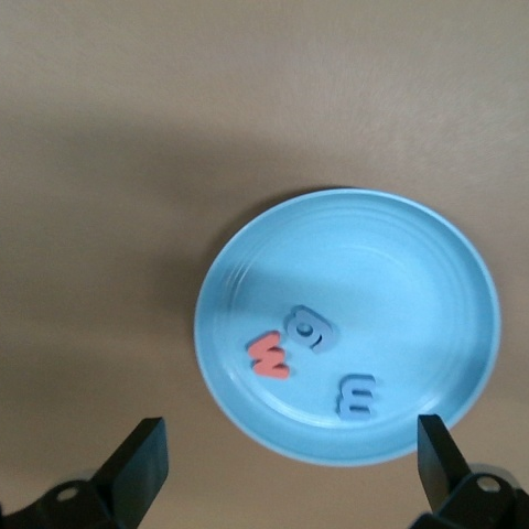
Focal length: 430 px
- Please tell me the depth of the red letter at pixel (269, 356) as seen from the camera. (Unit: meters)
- The red letter at pixel (269, 356) appears at a camera distance of 0.295 m.
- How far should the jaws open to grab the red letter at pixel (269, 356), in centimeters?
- The breadth of the red letter at pixel (269, 356) is about 2.4 cm.
